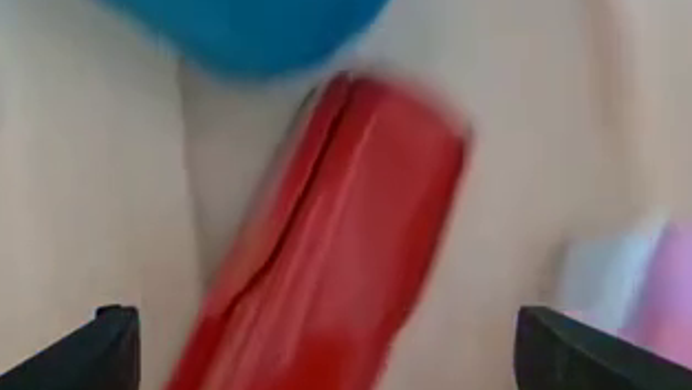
The spot at pixel 362,263 appears at a camera distance of 15.3 centimetres.
The distance between the lens and the stapler @ 289,336 is 14.5 centimetres.
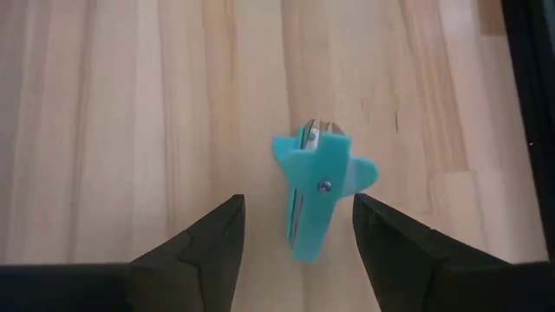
The cyan staple remover @ 318,184 appears at a camera distance of 9.3 centimetres.
The distance between the lens and the spot at pixel 484,139 is 14.7 centimetres.
